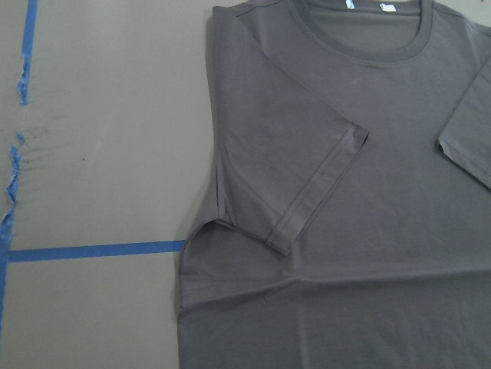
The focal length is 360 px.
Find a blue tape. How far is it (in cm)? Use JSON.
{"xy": [164, 246], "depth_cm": 32.3}
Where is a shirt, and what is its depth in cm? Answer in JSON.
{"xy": [336, 251], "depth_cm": 34.6}
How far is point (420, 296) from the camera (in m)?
0.345
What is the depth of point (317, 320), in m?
0.322
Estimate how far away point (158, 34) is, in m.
0.396
